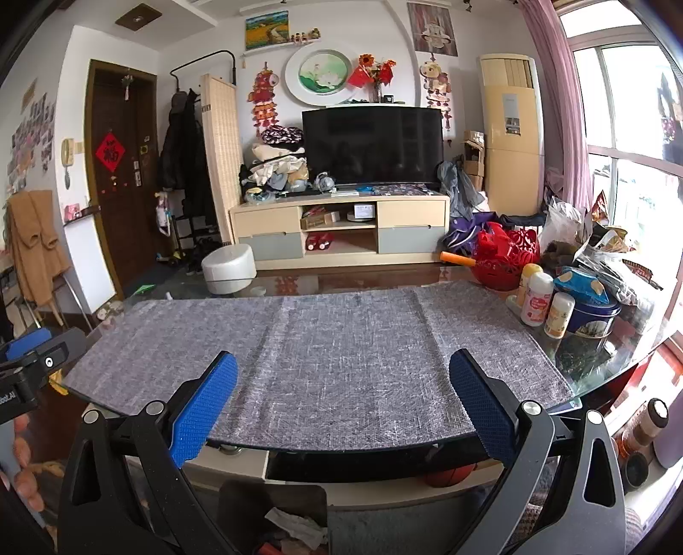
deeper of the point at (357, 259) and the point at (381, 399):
The point at (357, 259)
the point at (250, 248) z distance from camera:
1.6 m
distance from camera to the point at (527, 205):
1.5 m
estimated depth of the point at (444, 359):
0.4 m
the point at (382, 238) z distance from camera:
1.7 m
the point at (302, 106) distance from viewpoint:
1.8 m
